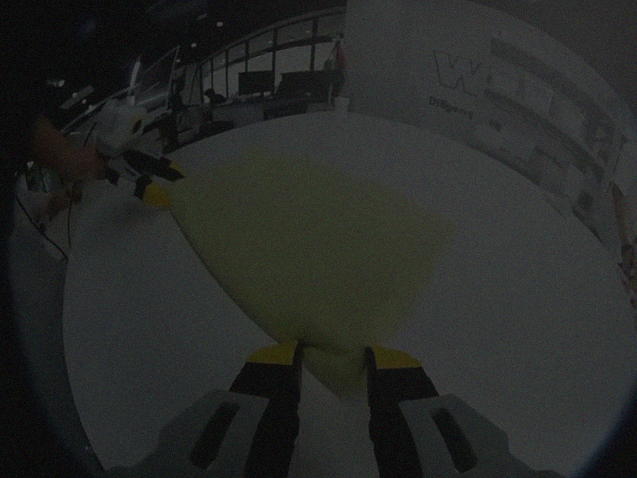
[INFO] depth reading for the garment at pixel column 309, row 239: 17.7 cm.
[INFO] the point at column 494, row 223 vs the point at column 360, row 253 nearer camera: The point at column 360, row 253.
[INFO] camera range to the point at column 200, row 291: 14.1 cm.
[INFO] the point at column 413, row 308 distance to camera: 13.9 cm.
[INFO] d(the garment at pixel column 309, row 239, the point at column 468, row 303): 14.8 cm.
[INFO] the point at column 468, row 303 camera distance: 14.6 cm.
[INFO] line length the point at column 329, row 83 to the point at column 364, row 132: 214.6 cm.
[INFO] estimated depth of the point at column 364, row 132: 53.2 cm.
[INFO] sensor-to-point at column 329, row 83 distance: 192.7 cm.
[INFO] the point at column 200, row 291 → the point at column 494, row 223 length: 36.7 cm.
